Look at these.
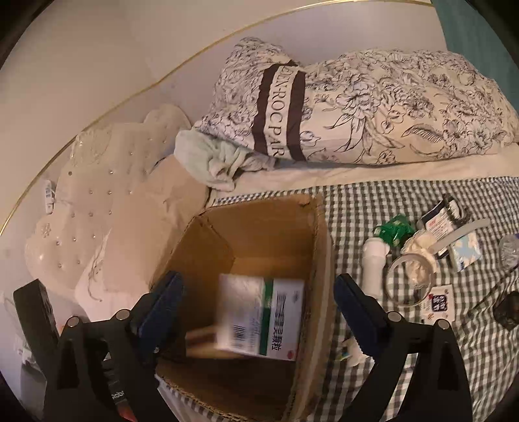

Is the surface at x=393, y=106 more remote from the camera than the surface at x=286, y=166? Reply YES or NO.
NO

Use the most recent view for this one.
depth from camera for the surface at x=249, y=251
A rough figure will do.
39 cm

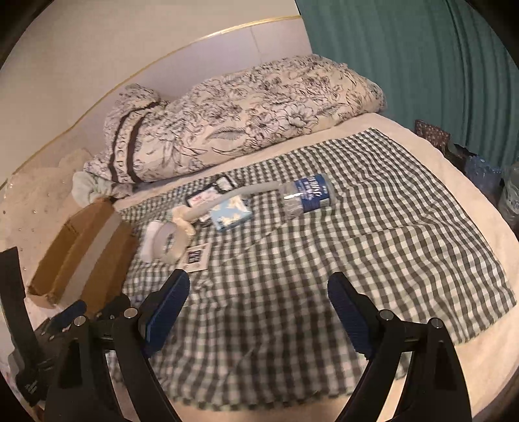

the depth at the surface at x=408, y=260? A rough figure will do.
21 cm

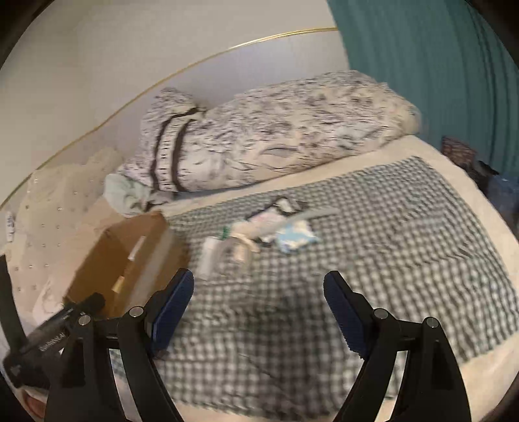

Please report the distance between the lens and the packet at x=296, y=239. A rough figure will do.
38 cm

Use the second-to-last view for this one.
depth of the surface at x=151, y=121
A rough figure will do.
57 cm

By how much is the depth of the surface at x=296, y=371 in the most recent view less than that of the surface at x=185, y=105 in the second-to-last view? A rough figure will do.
39 cm

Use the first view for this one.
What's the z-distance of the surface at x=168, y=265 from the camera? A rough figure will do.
28 cm

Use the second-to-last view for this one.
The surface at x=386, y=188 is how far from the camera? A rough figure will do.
31 cm

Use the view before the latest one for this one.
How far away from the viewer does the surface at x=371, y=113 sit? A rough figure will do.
59 cm

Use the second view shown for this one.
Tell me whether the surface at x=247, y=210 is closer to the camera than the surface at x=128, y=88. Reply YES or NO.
YES

